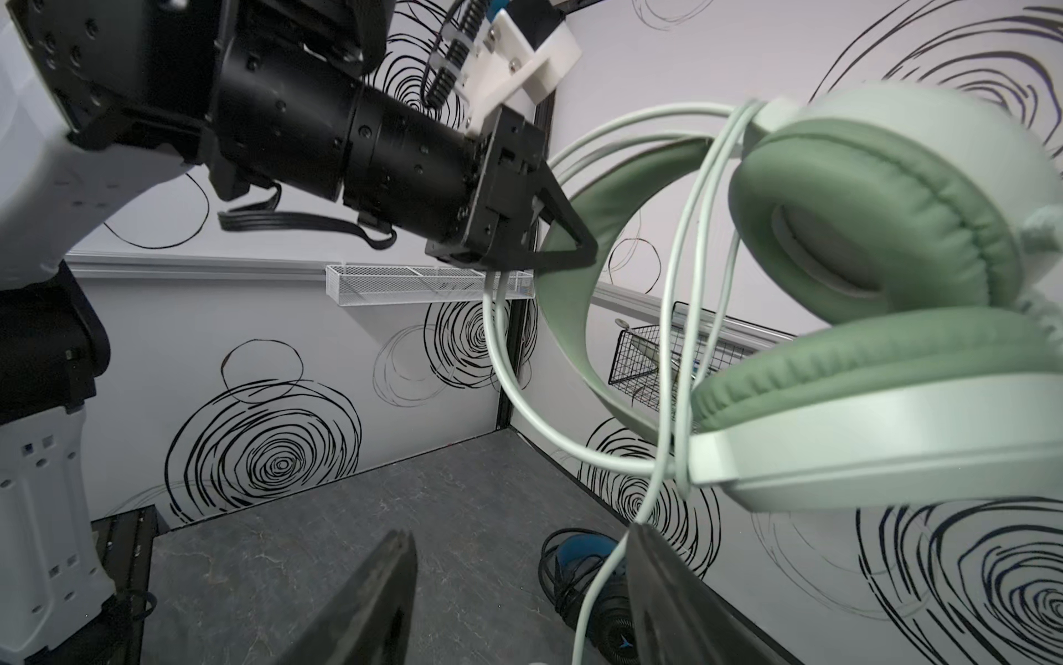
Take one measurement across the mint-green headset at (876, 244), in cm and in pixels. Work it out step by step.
True span ≈ 13.3 cm
Edge pixels: (876, 84), (876, 504)
Apparent span = 504 - 84 = 420 px
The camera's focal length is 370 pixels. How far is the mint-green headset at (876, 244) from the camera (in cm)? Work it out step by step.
Distance = focal length · true span / apparent span = 370 · 13.3 / 420 = 11.7 cm
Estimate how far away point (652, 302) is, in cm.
69.5
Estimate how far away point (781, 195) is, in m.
0.153
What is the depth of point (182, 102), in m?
0.163
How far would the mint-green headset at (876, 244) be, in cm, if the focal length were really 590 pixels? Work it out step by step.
Distance = focal length · true span / apparent span = 590 · 13.3 / 420 = 18.7 cm
